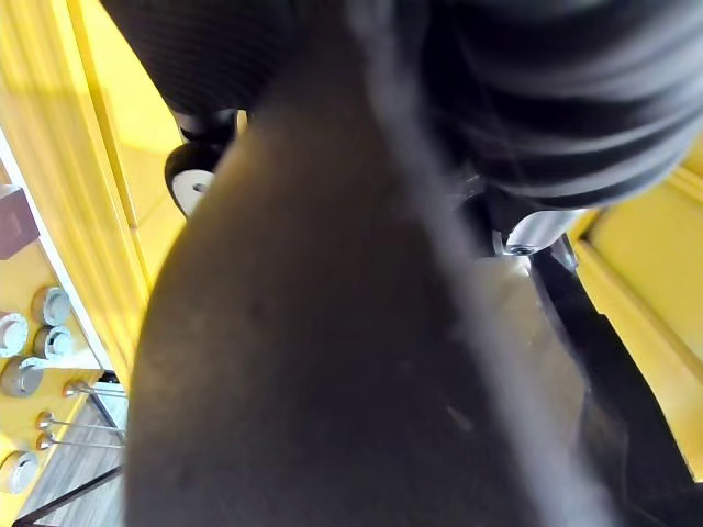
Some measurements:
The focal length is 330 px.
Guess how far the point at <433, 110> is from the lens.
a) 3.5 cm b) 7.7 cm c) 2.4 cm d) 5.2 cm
d)
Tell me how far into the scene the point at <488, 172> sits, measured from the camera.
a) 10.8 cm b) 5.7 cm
b)
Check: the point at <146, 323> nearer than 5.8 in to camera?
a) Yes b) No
a)
